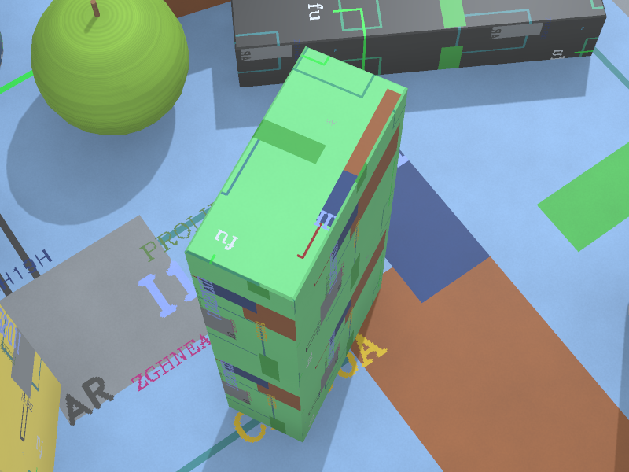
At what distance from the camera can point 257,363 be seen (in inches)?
16.03

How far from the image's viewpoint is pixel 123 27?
1.639ft

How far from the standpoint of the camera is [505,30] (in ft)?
1.779

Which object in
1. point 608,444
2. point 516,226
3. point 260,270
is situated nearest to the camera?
point 260,270

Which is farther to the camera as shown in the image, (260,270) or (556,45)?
(556,45)

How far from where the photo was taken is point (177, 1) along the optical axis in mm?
571

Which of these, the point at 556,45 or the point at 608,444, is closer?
the point at 608,444

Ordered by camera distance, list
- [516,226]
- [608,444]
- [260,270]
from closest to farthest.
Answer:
1. [260,270]
2. [608,444]
3. [516,226]

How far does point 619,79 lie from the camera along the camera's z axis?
56.7 centimetres

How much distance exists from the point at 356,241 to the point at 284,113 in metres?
0.062

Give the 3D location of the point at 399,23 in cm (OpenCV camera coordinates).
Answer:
(4.2, -10.6, 53.9)

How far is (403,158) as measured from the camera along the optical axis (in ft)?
1.799

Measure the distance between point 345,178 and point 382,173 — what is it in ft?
0.136

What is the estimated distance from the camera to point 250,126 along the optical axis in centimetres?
55.7

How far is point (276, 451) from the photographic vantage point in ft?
1.596

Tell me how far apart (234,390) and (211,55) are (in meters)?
0.198

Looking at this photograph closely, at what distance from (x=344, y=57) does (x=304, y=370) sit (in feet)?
0.668

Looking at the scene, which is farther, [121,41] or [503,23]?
[503,23]

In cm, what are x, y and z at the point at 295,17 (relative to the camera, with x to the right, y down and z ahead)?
(-1.0, -10.9, 54.1)

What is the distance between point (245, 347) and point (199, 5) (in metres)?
0.251

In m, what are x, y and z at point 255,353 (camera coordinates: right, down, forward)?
(-0.022, 0.043, 0.397)

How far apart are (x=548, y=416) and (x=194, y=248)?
0.228 meters

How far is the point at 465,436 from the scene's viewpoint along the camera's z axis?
0.489 m
